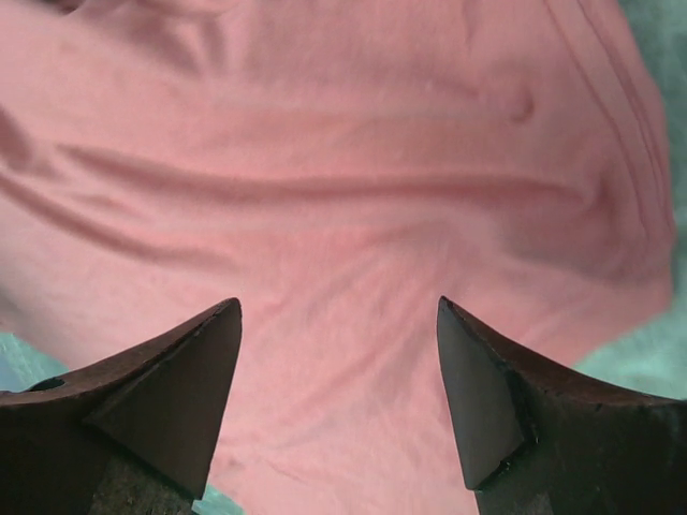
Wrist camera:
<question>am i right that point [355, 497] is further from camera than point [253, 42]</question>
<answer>Yes.</answer>
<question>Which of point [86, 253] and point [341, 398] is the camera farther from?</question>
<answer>Point [86, 253].</answer>
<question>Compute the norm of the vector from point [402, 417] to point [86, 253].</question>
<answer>28.3 centimeters.</answer>
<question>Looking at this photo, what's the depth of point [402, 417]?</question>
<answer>25.9 centimeters.</answer>
